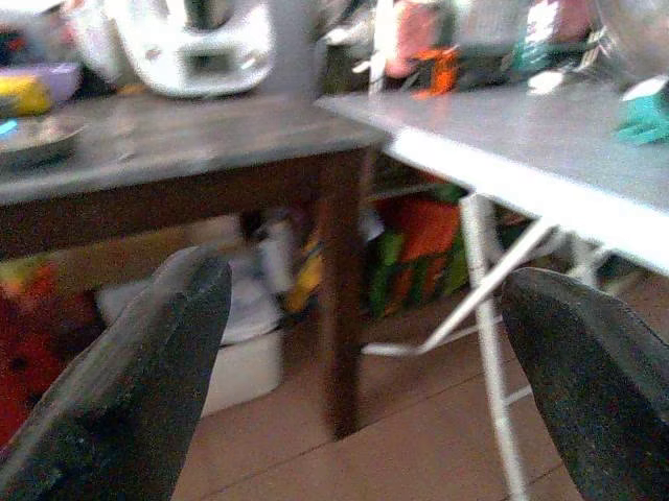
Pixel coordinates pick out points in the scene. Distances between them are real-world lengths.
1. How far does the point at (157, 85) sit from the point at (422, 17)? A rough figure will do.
around 56 cm
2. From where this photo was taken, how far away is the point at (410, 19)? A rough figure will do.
around 86 cm
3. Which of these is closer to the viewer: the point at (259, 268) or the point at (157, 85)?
the point at (157, 85)
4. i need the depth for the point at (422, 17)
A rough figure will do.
around 89 cm
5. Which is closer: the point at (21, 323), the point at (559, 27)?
the point at (21, 323)
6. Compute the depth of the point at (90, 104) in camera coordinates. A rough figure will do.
around 84 cm
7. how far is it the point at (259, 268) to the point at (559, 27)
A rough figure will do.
around 102 cm
